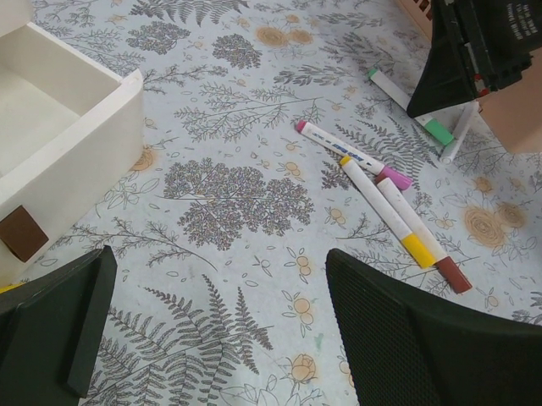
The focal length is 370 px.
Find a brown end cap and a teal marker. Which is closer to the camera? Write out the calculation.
Brown end cap: pixel (450, 271), depth ~ 30.5 cm
Teal marker: pixel (432, 126), depth ~ 39.7 cm
Comparison: 30.5 < 39.7
Closer to the camera: brown end cap
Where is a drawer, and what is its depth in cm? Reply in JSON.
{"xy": [56, 109], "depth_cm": 31.6}
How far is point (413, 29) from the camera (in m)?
0.521
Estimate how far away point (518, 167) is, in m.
0.403
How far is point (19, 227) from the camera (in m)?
0.210
